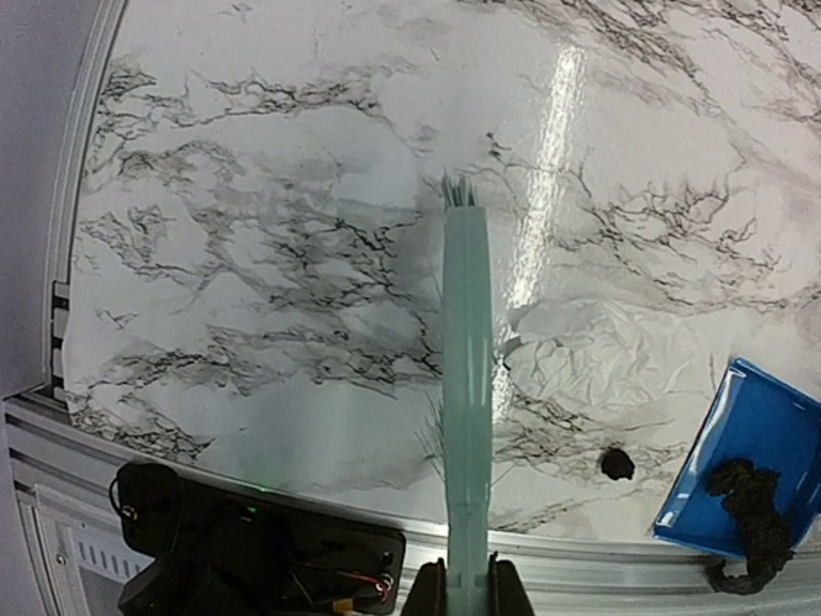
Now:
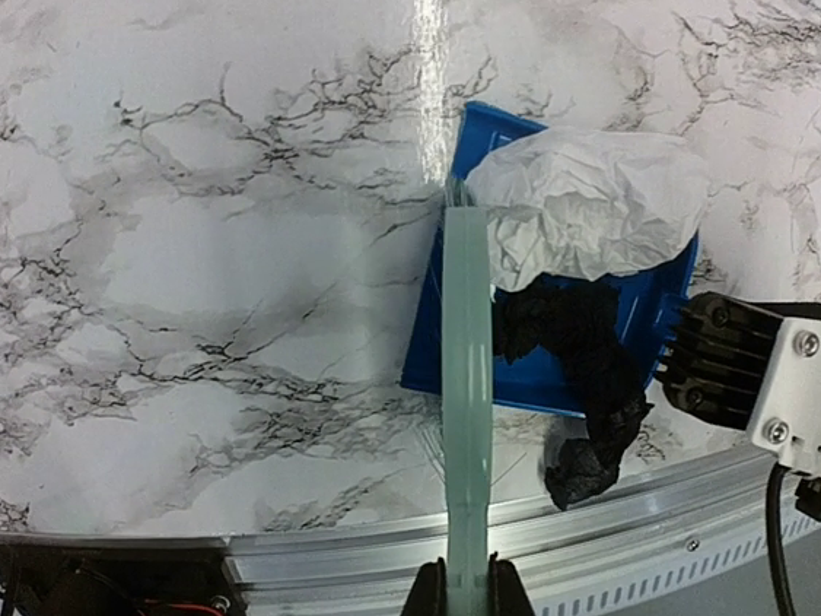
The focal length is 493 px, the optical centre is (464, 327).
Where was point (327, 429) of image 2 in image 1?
[562, 452]
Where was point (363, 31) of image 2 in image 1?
[687, 168]
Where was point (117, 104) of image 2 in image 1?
[490, 135]
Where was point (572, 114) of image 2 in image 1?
[789, 273]
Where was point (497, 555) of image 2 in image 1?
[627, 588]
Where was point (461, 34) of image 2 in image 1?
[742, 194]
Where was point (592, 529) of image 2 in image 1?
[697, 583]
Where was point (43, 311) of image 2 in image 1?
[341, 274]
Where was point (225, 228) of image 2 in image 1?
[551, 273]
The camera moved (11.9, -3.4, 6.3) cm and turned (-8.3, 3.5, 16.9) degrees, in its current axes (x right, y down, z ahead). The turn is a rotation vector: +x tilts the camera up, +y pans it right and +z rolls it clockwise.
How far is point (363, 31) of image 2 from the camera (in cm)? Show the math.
Same point in image 1: (687, 168)
Lens distortion: too large to triangulate
Depth by eye ≈ 18.1 cm
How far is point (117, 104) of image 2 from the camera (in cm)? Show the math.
Same point in image 1: (490, 135)
Lens distortion: too large to triangulate
Depth by eye ≈ 16.7 cm
